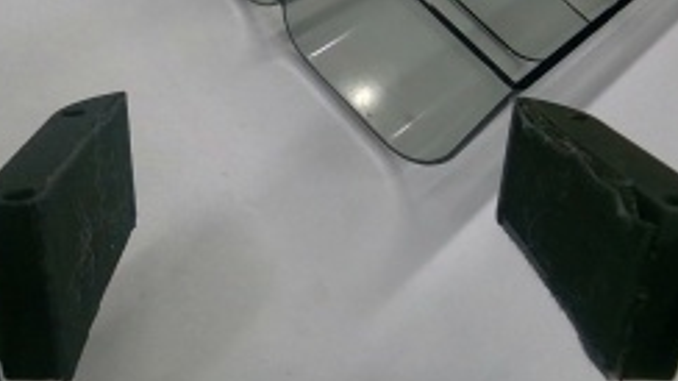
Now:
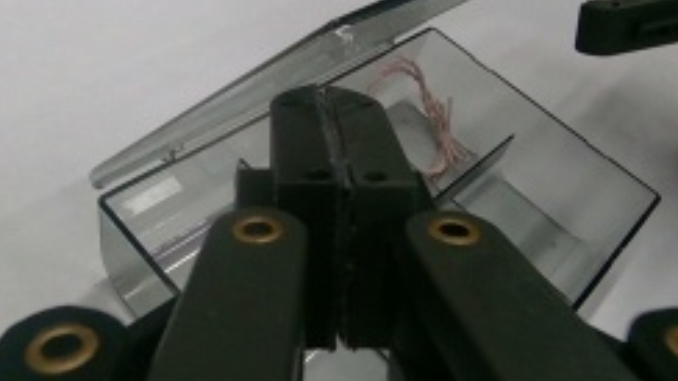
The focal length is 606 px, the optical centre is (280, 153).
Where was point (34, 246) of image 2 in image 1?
out of view
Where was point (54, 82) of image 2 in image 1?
out of view
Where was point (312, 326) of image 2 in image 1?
on the gripper
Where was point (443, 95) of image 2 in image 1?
out of view
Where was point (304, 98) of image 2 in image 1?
moved
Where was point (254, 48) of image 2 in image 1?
out of view
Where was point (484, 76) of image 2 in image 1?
out of view
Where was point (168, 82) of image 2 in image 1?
out of view
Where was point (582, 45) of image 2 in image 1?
moved
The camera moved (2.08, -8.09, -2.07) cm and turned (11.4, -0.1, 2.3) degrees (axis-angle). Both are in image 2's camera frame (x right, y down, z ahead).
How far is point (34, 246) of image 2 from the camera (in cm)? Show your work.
In image 1: out of view, so can't triangulate
Depth ≈ 21.9 cm
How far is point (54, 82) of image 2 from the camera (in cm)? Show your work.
In image 1: out of view, so can't triangulate
Depth ≈ 27.3 cm
